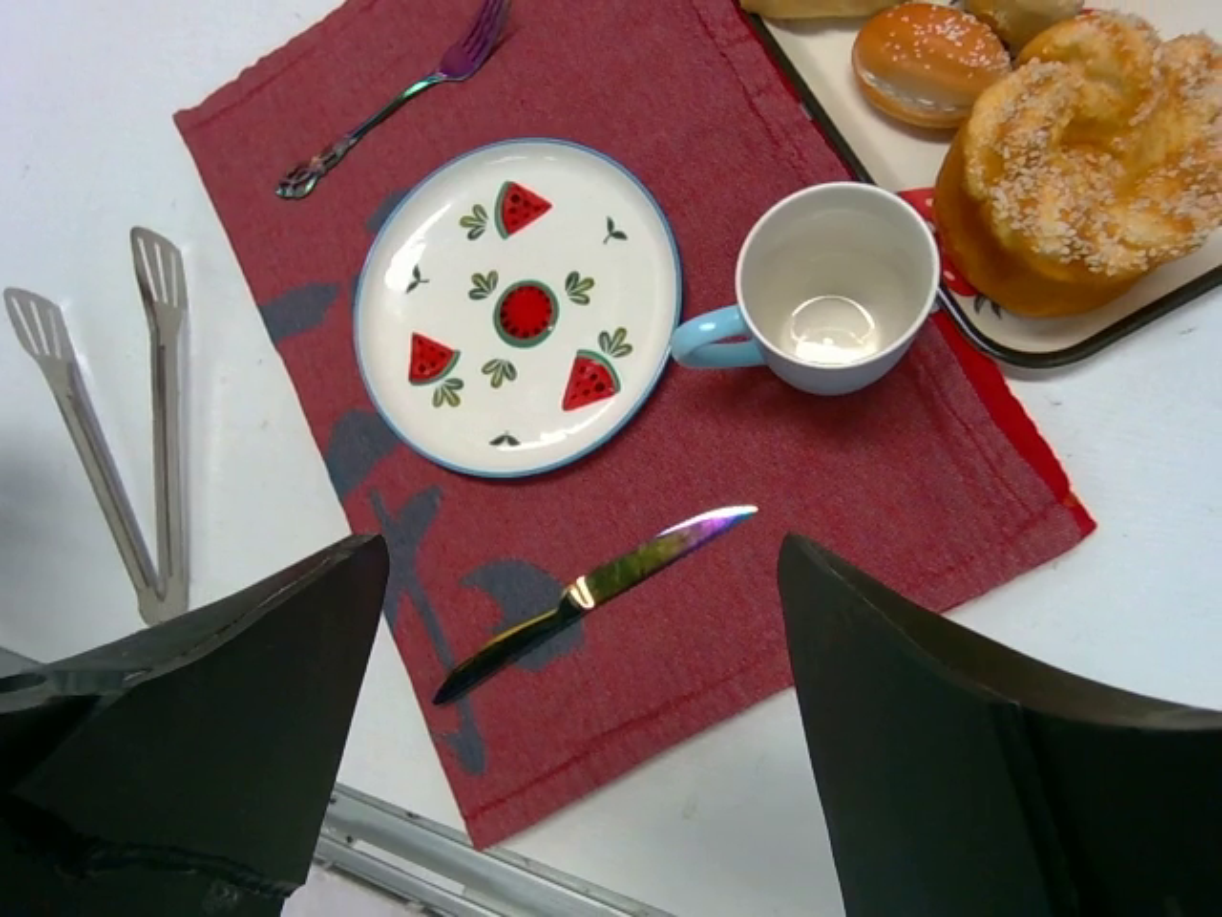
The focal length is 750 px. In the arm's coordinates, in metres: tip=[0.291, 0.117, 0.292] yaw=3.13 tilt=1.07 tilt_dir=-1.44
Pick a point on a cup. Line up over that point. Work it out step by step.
Cup: at (835, 287)
Going straight down, the gripper lands at: (722, 579)
Offset right in the picture ≈ 0.063 m
Offset up in the picture ≈ 0.148 m
Picture right, in the arm's axes = (cos(yaw), sin(yaw)) = (cos(3.13), sin(3.13)) = (-1.000, 0.012)
Picture up, in the arm's axes = (-sin(yaw), cos(yaw)) = (-0.012, -1.000)
Move = offset right × picture right + offset up × picture up = 0.063 × (-1.000, 0.012) + 0.148 × (-0.012, -1.000) = (-0.065, -0.147) m
New position = tip + move = (0.291, 0.117) + (-0.065, -0.147) = (0.226, -0.030) m
Length of the move = √((-0.065)² + (-0.147)²) = 0.161 m
Lined up already (within 0.02 m)? 0.161 ≥ 0.02, so no
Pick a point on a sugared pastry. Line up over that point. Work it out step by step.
Sugared pastry: at (1089, 163)
Going straight down, the gripper lands at: (722, 579)
Offset right in the picture ≈ 0.172 m
Offset up in the picture ≈ 0.180 m
Picture right, in the arm's axes = (cos(yaw), sin(yaw)) = (cos(3.13), sin(3.13)) = (-1.000, 0.012)
Picture up, in the arm's axes = (-sin(yaw), cos(yaw)) = (-0.012, -1.000)
Move = offset right × picture right + offset up × picture up = 0.172 × (-1.000, 0.012) + 0.180 × (-0.012, -1.000) = (-0.174, -0.178) m
New position = tip + move = (0.291, 0.117) + (-0.174, -0.178) = (0.117, -0.061) m
Length of the move = √((-0.174)² + (-0.178)²) = 0.249 m
Lined up already (within 0.02 m)? 0.249 ≥ 0.02, so no
